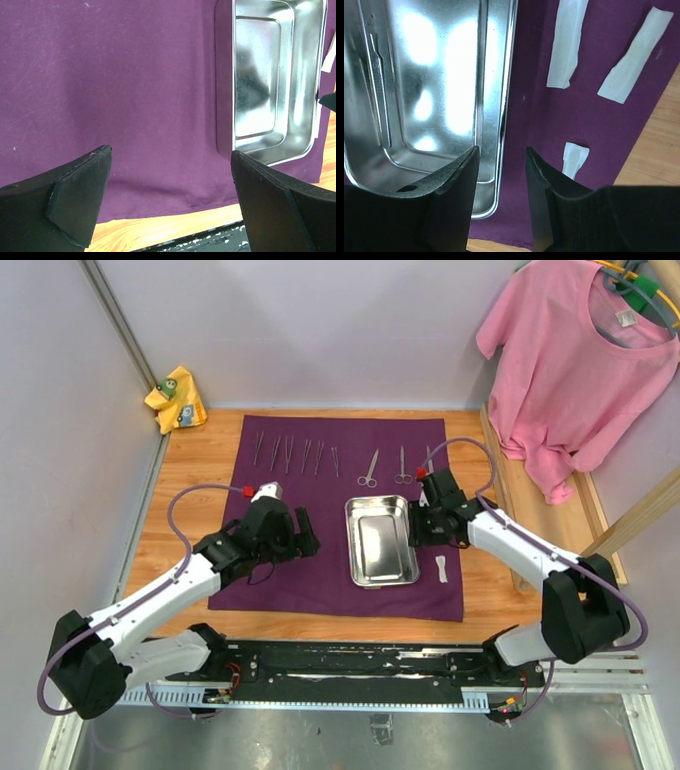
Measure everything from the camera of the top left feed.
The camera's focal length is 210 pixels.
Question: gripper pushed 50 centimeters where it points... still short of the tray near (x=273, y=79)?
A) No
B) Yes
Answer: A

Question: Which way to the tray near (x=273, y=79) from the tool tip, left or right?
A) left
B) right
Answer: B

